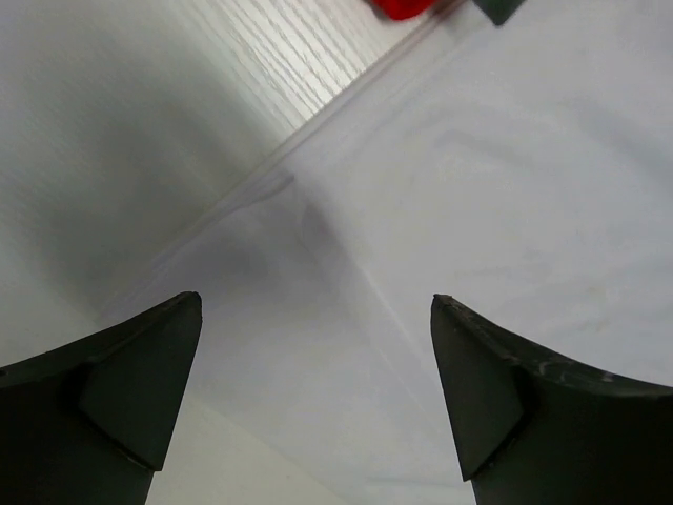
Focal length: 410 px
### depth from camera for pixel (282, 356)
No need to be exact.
24cm

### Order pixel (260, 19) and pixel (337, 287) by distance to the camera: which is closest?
pixel (260, 19)

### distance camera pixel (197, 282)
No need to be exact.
21cm

